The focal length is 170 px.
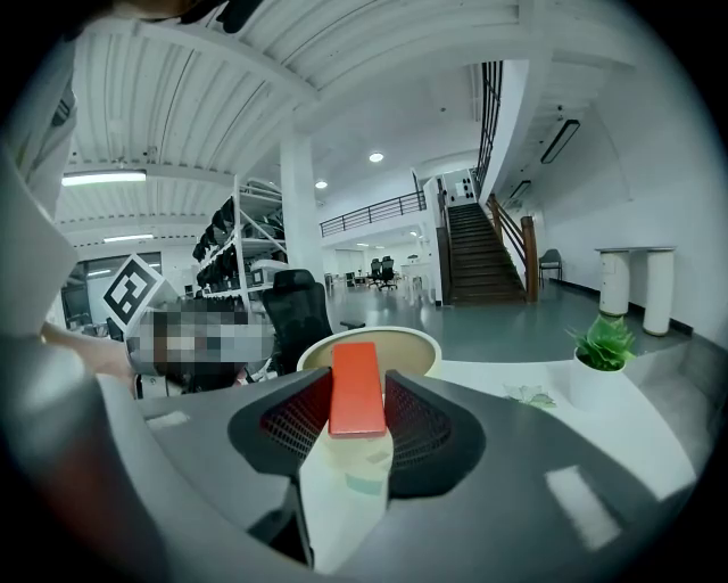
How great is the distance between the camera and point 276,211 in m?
1.685

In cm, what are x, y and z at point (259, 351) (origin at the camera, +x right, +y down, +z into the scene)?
(-10.6, 6.7, 15.8)

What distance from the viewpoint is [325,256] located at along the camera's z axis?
6627 mm

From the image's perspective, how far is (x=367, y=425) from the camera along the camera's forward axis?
92mm

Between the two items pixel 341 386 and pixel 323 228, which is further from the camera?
pixel 323 228

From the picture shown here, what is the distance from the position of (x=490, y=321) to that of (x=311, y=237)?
7.058 ft

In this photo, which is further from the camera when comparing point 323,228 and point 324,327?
point 323,228

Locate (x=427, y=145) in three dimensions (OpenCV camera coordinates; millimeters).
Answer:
(1990, -4327, 4191)

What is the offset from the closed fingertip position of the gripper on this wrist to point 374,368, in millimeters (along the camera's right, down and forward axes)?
(16, 4, 8)

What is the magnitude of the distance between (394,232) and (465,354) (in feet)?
16.374

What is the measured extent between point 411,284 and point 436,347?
2919 mm

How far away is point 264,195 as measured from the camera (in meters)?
1.399

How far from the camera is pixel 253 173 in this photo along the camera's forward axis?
190.0 centimetres

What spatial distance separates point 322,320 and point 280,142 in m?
1.884

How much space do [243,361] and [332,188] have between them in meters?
7.353

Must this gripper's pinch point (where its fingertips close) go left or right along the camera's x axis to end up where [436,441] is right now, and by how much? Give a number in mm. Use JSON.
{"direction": "right", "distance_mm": 39}

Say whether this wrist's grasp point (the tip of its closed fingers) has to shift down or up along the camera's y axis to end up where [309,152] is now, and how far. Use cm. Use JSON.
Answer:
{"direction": "up", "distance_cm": 147.6}

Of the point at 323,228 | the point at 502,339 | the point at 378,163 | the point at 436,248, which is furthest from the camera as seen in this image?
the point at 323,228

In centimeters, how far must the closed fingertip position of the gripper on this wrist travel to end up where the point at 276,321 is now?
127.2

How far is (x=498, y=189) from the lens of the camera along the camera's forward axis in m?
2.929

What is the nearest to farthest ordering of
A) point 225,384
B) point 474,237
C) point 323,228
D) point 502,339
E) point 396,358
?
point 225,384
point 396,358
point 502,339
point 474,237
point 323,228

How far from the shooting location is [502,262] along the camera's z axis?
105.50 inches

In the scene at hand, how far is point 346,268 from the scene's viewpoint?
20.395 feet

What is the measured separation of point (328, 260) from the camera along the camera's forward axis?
6539 mm

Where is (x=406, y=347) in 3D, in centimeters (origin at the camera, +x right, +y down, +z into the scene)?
(6.8, 9.3, 25.0)

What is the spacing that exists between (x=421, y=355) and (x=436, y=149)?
6.371m

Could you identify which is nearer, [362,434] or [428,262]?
[362,434]
